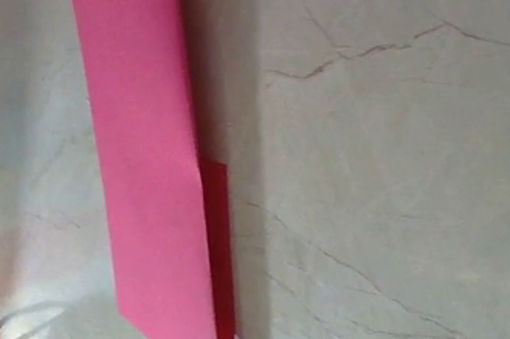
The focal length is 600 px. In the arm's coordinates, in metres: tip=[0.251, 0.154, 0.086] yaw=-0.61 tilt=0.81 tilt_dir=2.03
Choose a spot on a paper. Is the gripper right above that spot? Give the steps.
Paper: at (141, 130)
Spot straight below the gripper: (502, 200)
Gap right in the picture ≈ -0.152 m
Gap up in the picture ≈ 0.001 m
Picture right, in the arm's axes = (cos(yaw), sin(yaw)) = (cos(-0.61), sin(-0.61)) = (0.820, -0.573)
Picture up, in the arm's axes = (-sin(yaw), cos(yaw)) = (0.573, 0.820)
Move = gap right · picture right + gap up · picture up = -0.152 · (0.820, -0.573) + 0.001 · (0.573, 0.820) = (-0.124, 0.088) m
Goal = tip + move = (0.251, 0.154) + (-0.124, 0.088) = (0.127, 0.242) m
Length of the move = √((-0.124)² + 0.088²) = 0.152 m
Lined up (within 0.02 m)? 0.152 ≥ 0.02, so no
